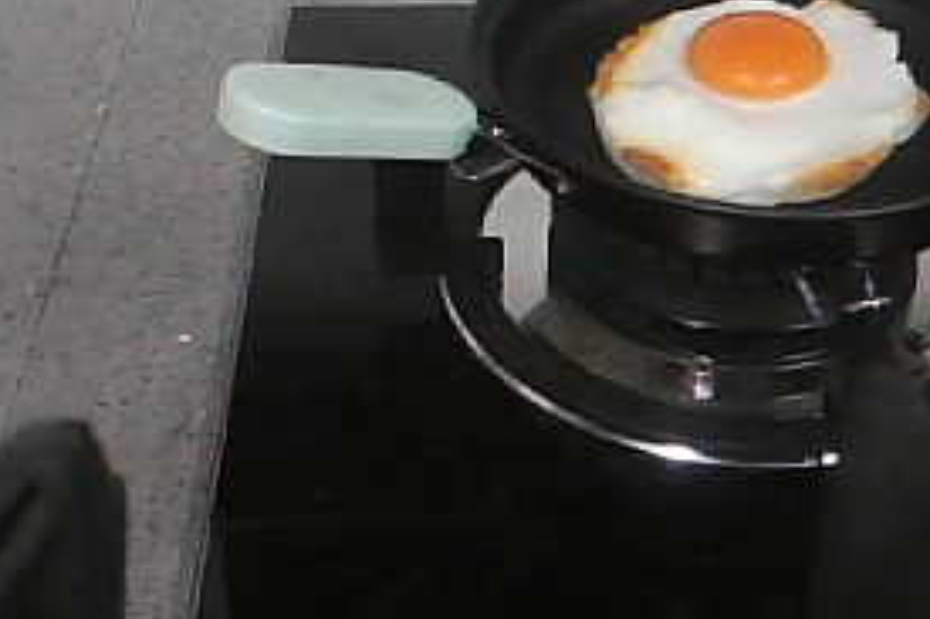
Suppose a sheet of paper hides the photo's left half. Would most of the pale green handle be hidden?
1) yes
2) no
1)
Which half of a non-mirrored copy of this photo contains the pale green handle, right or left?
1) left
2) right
1)
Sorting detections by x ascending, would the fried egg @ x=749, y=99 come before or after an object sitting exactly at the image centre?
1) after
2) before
1)
